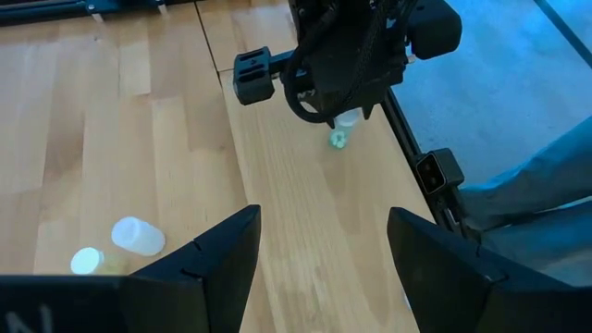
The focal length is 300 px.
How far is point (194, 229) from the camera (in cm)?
36.7
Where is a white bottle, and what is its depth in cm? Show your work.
Location: (136, 236)
Edges: (132, 251), (144, 221)
Apparent size = √((144 − 132)² + (251 − 221)²) = 32 px
True size ≈ 3.4 cm
Depth = focal length × true size / apparent size = 300 × 3.4 / 32 = 31.9 cm
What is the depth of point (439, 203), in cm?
36.8
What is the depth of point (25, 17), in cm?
49.3
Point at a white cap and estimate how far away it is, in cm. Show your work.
Location: (85, 264)
Edges: (71, 260), (103, 260)
Apparent size = 103 − 71 = 32 px
True size ≈ 3.0 cm
Depth = focal length × true size / apparent size = 300 × 3.0 / 32 = 28.1 cm
